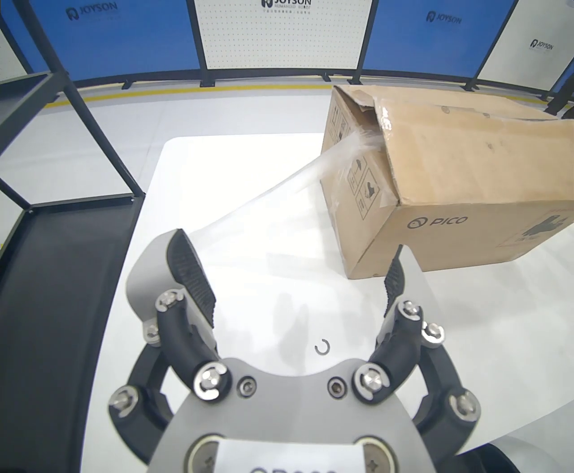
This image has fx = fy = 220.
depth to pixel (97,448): 19.4 cm
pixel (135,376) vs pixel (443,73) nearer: pixel (135,376)
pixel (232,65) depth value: 185.7 cm
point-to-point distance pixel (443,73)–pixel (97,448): 336.6 cm
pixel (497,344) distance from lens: 26.7 cm
